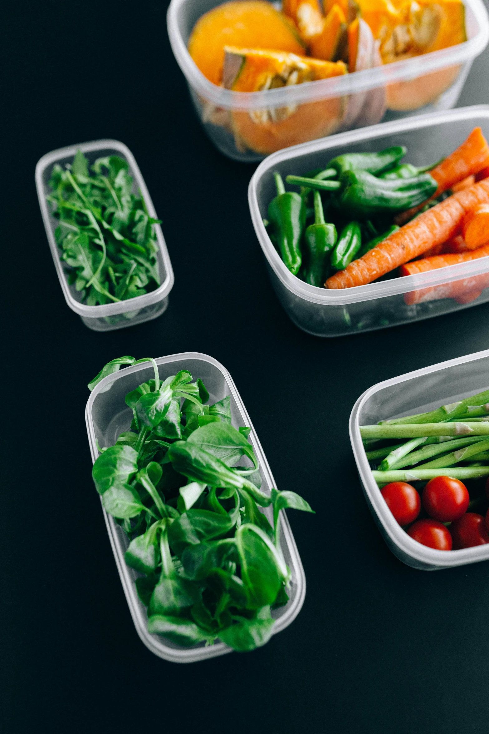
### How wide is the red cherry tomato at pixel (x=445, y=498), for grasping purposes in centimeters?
2.6

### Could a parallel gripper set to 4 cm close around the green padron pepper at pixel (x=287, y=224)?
Yep.

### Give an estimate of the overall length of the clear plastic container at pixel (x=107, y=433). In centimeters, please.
17.5

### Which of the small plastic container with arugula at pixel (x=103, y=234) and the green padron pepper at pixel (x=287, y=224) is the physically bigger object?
small plastic container with arugula

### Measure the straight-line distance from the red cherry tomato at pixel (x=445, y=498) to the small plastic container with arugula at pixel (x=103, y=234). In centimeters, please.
26.8

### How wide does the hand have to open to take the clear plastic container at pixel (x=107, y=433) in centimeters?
10.0

